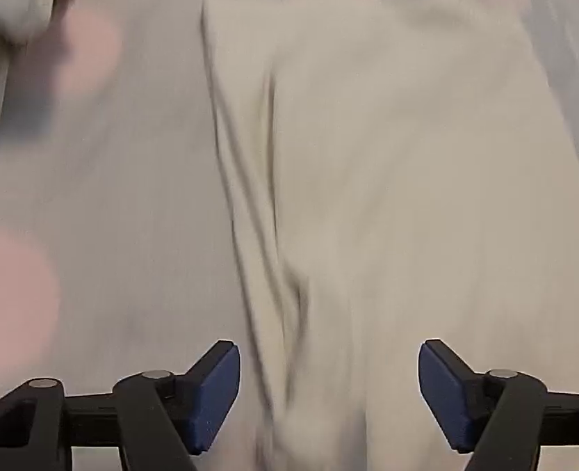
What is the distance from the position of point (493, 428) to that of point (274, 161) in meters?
0.205

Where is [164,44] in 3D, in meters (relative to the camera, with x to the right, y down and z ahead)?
(-0.073, -0.108, 0.280)

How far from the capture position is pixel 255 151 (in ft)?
0.872

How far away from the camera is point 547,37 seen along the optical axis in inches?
15.29

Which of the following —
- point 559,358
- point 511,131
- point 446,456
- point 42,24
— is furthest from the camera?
point 511,131

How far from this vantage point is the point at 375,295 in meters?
0.257

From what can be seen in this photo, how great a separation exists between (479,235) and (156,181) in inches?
7.04

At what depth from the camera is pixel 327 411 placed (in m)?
0.233

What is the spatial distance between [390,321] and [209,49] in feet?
0.587

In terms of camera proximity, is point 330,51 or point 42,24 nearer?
point 42,24

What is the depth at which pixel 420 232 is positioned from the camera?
0.904ft

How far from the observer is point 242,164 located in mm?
262

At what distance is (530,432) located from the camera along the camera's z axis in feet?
0.249

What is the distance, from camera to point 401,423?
238mm

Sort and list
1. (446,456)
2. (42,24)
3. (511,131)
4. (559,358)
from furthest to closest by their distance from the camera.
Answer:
(511,131) > (559,358) > (446,456) > (42,24)

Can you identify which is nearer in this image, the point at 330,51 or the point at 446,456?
the point at 446,456

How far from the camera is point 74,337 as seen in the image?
0.216 meters

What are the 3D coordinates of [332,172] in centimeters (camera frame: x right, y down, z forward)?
(2.2, -3.3, 27.4)

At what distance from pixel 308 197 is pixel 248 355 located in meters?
0.085

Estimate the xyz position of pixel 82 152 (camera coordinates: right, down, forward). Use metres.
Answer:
(-0.104, -0.041, 0.247)

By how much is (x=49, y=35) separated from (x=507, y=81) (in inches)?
12.08

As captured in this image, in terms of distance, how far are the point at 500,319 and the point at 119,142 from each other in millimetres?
223

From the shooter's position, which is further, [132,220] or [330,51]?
[330,51]
